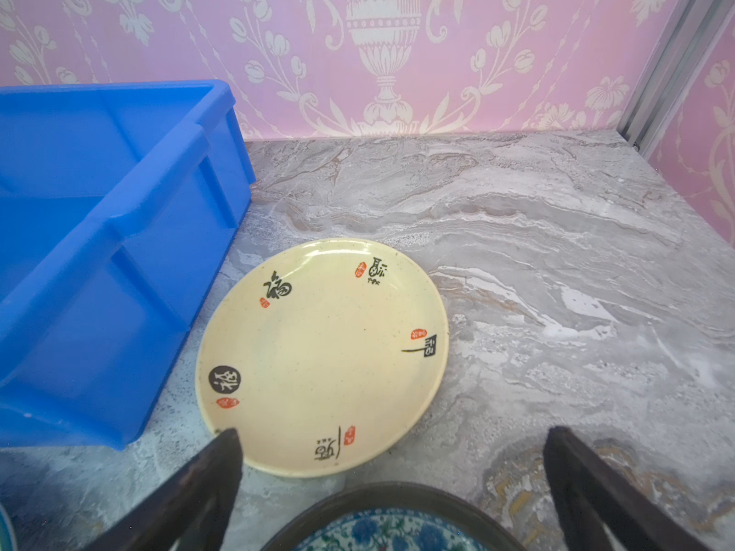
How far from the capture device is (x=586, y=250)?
0.239 m

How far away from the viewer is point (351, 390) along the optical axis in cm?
18.8

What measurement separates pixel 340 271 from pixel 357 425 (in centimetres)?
10.8

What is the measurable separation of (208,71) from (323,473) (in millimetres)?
432

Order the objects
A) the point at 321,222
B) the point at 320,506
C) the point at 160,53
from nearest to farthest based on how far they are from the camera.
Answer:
the point at 320,506
the point at 321,222
the point at 160,53

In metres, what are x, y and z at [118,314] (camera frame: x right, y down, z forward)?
(-0.121, 0.017, 0.162)

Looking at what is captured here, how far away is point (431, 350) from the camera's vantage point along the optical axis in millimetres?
187

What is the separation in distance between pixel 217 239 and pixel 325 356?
5.07 inches

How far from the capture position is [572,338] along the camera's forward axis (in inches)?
7.61

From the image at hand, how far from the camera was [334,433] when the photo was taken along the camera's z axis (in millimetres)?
173

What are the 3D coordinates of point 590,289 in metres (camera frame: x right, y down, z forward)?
(0.164, 0.010, 0.215)

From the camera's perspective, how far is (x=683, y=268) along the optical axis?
0.716 feet

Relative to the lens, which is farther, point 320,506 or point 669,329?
point 669,329

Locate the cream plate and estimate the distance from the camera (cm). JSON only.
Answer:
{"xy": [325, 352], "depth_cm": 20.6}

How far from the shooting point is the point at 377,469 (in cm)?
16.1

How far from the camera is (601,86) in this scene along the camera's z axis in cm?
35.8

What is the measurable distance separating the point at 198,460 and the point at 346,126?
1.348ft

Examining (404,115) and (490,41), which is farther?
(404,115)
